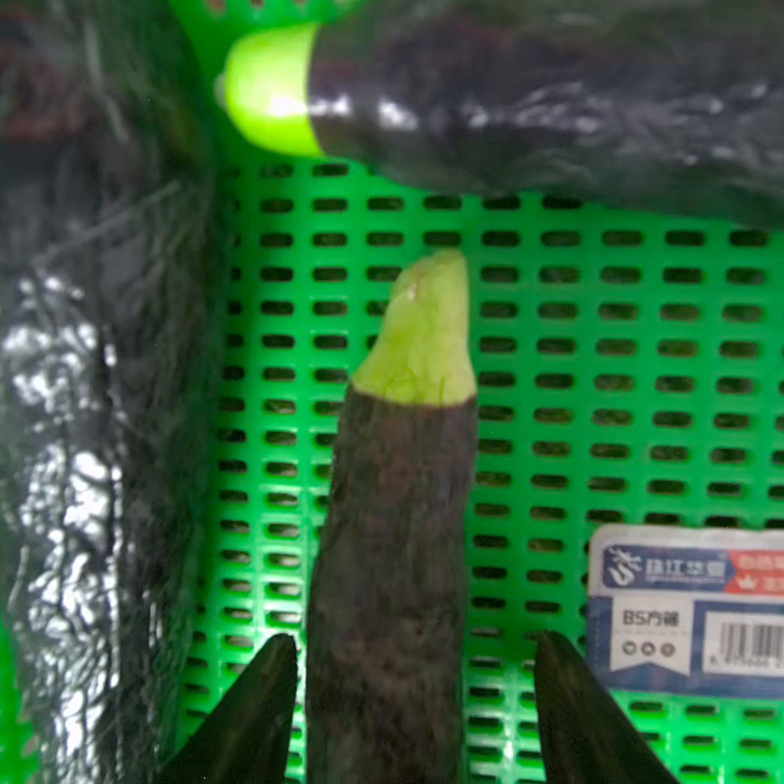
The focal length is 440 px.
I need to move sideways to line up with the basket located at column 673, row 406, and the move is 0.05 m to the right.
Horizontally, the barcode sticker located at column 728, row 612 is offset from the gripper to the right.
The z-distance from the camera to the basket located at column 673, row 406 is 0.09 m.
For the arm to point straight at the barcode sticker located at column 728, row 612, its up/down shift in the gripper's own frame is 0.01 m up.
Seen from the wrist camera, the basket located at column 673, row 406 sits off the gripper axis vertically, at 0.05 m up.
